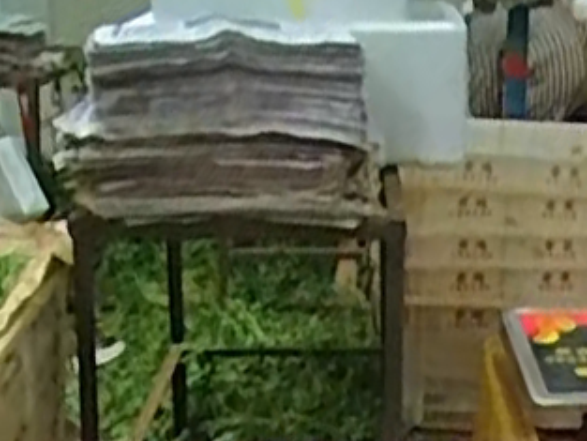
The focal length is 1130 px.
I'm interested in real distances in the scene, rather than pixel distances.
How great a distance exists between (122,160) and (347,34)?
0.405 meters

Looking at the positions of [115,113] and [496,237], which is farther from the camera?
[496,237]

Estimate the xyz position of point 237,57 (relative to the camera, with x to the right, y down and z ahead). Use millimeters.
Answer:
(-83, -243, 1698)

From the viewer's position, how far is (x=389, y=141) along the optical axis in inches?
71.08

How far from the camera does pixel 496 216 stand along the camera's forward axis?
2.693 m

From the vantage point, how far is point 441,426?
273.7cm

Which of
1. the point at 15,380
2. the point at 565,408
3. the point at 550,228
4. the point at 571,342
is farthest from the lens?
the point at 550,228

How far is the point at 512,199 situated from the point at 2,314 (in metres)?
1.484

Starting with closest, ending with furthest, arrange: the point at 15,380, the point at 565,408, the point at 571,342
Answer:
the point at 15,380 → the point at 565,408 → the point at 571,342

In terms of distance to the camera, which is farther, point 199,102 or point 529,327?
point 529,327

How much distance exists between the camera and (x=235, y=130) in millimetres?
1709

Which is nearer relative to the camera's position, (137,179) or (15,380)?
(15,380)

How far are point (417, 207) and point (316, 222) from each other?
107.1 centimetres

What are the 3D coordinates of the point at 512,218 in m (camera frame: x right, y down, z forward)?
(0.523, -0.005, 2.663)

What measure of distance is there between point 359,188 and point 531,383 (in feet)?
1.443

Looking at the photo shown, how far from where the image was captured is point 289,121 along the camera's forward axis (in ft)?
5.613

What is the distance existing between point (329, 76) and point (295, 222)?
0.233 meters

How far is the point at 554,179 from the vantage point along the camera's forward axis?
267.7 centimetres

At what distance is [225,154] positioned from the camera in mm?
1695

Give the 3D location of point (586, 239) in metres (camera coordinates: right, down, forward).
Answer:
(0.711, 0.045, 2.697)

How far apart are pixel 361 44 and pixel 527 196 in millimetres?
1036

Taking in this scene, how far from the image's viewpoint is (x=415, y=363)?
2.733 metres

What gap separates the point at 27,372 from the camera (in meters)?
1.596
